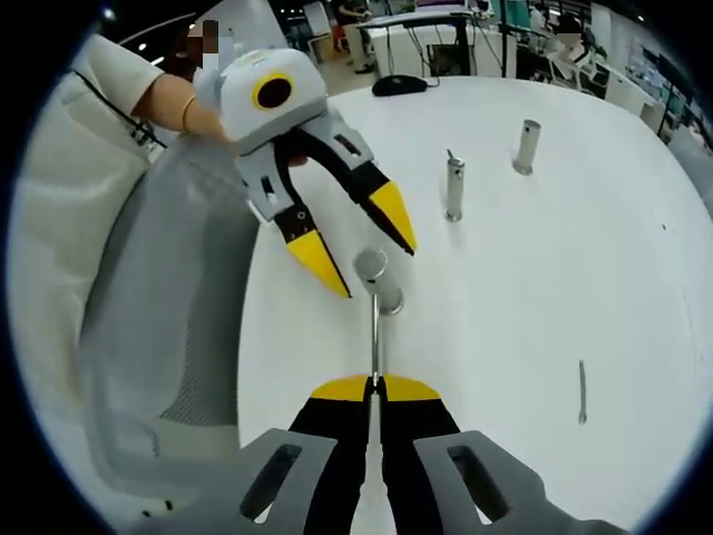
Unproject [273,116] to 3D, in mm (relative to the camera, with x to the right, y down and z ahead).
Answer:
(-63, -102, 122)

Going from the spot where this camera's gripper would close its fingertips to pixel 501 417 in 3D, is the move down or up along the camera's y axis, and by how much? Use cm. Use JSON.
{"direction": "down", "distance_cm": 4.1}

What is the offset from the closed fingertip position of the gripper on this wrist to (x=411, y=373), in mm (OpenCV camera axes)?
(27, 11, 31)

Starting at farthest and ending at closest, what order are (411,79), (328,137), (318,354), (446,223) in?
(411,79) > (446,223) > (318,354) > (328,137)

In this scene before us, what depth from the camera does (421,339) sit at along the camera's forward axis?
0.166m

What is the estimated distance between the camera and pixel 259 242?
251 millimetres

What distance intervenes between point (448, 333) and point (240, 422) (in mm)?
201

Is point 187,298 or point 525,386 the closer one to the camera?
point 525,386

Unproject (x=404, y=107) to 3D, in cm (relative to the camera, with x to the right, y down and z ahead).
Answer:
(6.2, -28.1, 32.9)

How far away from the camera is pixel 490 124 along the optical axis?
267 millimetres

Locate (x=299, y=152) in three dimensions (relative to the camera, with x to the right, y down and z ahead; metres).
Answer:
(-0.057, -0.099, 0.171)

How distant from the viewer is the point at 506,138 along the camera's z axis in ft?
0.806

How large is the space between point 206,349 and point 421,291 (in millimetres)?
241

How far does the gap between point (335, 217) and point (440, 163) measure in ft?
0.449

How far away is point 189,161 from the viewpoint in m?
0.214

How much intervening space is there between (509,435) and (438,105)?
0.447 metres

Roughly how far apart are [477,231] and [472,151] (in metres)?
0.127

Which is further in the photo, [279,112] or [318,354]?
[318,354]

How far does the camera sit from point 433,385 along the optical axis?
0.489 feet

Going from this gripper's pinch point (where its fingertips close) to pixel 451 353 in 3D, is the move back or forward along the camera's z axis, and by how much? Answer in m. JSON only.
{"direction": "forward", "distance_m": 0.030}

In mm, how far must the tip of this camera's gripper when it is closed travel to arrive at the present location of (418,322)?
62

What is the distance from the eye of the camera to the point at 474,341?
0.155 meters

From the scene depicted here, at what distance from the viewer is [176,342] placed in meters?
0.186

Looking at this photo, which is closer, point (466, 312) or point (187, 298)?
point (466, 312)

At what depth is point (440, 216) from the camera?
21.1cm

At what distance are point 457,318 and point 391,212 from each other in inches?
3.61

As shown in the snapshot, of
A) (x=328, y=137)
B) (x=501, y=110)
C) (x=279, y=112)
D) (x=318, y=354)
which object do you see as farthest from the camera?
(x=501, y=110)
